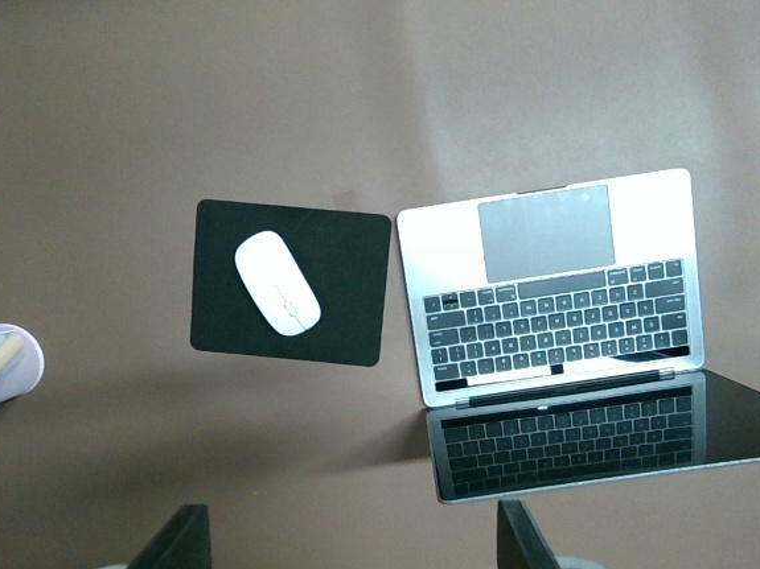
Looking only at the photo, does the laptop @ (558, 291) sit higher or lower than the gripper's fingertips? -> In the photo, the laptop @ (558, 291) appears higher than the gripper's fingertips.
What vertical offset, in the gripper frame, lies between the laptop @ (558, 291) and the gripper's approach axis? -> Moving 6.2 centimeters up aligns it.
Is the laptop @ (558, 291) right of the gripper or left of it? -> Right for the laptop @ (558, 291).
